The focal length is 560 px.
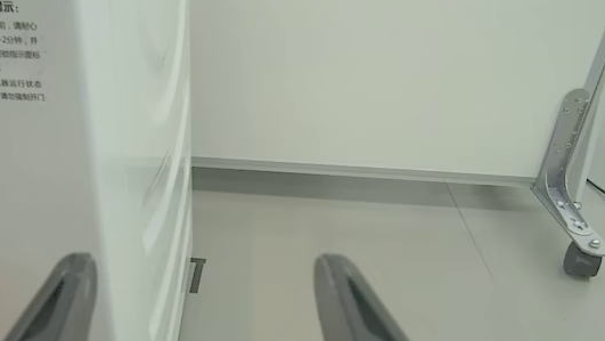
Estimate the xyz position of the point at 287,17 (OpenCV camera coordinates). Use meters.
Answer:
(-0.023, -0.211, 0.811)

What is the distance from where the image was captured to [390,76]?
2.847 ft

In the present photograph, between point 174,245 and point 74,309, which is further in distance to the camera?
point 174,245

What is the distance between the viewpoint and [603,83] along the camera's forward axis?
89.7 cm

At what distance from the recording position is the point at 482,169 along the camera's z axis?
95.8cm

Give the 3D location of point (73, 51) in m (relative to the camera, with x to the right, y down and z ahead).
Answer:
(-0.094, -0.050, 0.224)

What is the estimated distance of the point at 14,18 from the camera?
21.4 centimetres

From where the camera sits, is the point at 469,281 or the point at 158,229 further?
the point at 469,281

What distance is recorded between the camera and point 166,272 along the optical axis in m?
0.509

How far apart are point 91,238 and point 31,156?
0.171 ft

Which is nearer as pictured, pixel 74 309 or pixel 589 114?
pixel 74 309

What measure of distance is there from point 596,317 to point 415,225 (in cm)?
27.0

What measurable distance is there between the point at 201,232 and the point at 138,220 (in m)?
0.506

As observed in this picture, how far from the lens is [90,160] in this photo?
24.9cm

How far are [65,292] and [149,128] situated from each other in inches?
12.19

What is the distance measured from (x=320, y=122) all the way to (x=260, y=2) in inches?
8.08

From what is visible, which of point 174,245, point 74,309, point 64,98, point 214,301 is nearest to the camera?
point 74,309

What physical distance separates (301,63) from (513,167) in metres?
0.374

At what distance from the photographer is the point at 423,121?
90.8cm

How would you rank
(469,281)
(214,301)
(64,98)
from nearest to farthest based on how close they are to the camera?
(64,98) → (214,301) → (469,281)

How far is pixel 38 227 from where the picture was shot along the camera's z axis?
0.863 ft

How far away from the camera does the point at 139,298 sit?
0.366m

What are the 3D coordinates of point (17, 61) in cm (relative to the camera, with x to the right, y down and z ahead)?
(-11.8, -4.7, 22.2)
